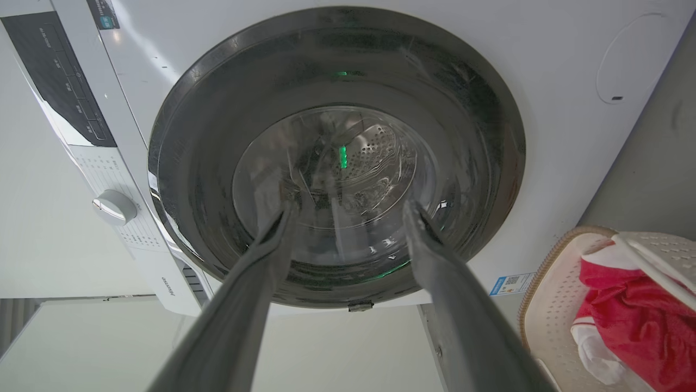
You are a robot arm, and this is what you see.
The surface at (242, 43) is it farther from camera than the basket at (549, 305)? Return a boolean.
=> false
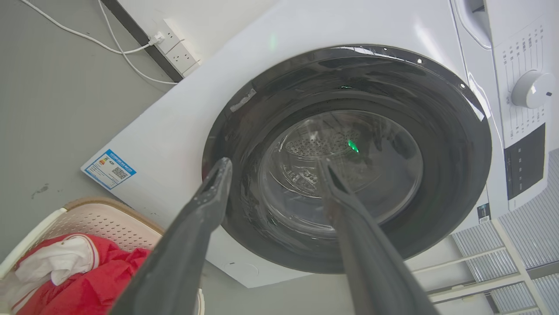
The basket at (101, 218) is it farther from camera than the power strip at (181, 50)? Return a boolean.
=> false
